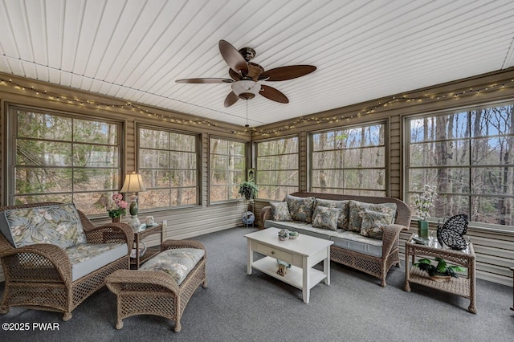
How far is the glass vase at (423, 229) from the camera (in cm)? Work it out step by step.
Edges: (423, 219), (423, 237)
Real span ≈ 23.2 cm
Span in pixels = 237 − 219 = 18 px
Focal length ≈ 220 px
Distance from the camera = focal length × real span / span in pixels = 220 × 23.2 / 18 = 283.6 cm
